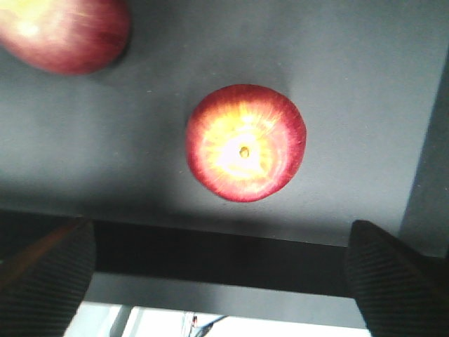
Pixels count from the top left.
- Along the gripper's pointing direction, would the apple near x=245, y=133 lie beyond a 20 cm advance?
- No.
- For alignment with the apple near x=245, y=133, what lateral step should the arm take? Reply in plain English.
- The left/right displacement of the apple near x=245, y=133 relative to the tool tip is 1.2 cm right.
